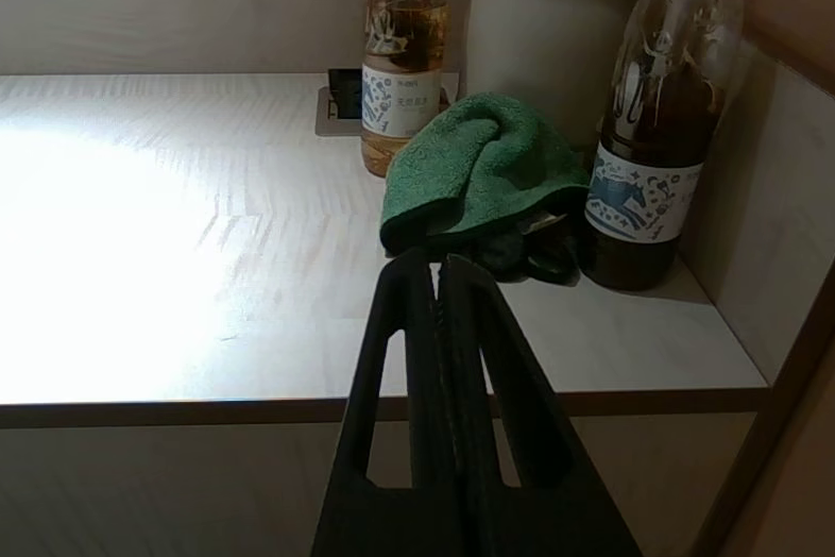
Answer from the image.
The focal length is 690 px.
Q: Is the green fleece cloth at [484, 169] narrower than a width of 30 centimeters? Return a boolean.
A: true
Q: If someone slid the green fleece cloth at [484, 169] over to the dark bottle, would it travel up or down in the frame?
A: up
Q: What horizontal direction, left or right, takes the dark bottle to the green fleece cloth at [484, 169] in this picture?
A: left
